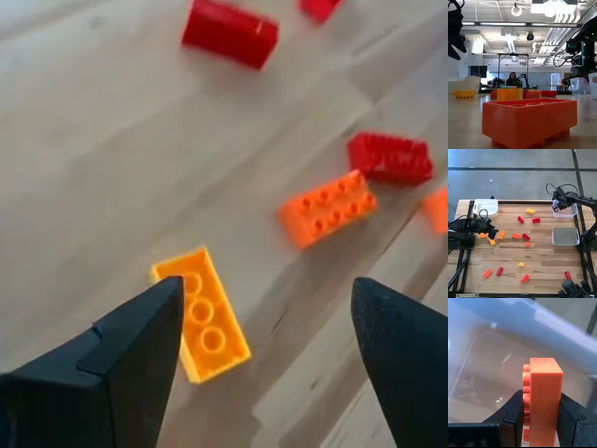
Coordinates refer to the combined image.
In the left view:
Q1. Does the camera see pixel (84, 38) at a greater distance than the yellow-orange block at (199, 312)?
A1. yes

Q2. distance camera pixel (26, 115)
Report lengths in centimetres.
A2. 24 centimetres, roughly.

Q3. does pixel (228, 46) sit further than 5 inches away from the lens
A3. yes

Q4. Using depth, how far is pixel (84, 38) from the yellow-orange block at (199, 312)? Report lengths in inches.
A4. About 8 inches.

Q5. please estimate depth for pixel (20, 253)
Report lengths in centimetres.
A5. 22 centimetres from the camera.

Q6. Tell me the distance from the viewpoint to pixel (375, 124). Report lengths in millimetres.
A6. Depth: 331 millimetres.

